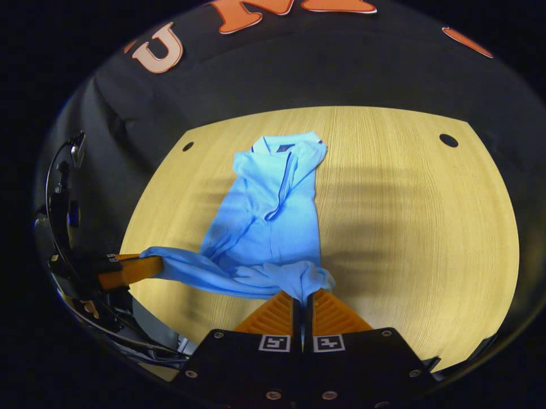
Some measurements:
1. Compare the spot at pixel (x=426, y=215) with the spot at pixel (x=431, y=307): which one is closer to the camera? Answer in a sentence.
Of the spot at pixel (x=426, y=215) and the spot at pixel (x=431, y=307), the camera is closer to the spot at pixel (x=431, y=307).
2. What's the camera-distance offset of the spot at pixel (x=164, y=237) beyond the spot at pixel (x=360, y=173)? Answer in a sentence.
The depth gap between the spot at pixel (x=360, y=173) and the farther spot at pixel (x=164, y=237) is 3.7 inches.
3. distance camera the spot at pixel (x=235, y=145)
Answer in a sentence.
The distance from the camera to the spot at pixel (x=235, y=145) is 20.4 inches.
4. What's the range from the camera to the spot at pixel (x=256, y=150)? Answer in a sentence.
Measured from the camera, the spot at pixel (x=256, y=150) is 17.5 inches away.
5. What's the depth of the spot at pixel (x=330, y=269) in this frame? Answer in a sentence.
The camera is separated from the spot at pixel (x=330, y=269) by 9.4 inches.
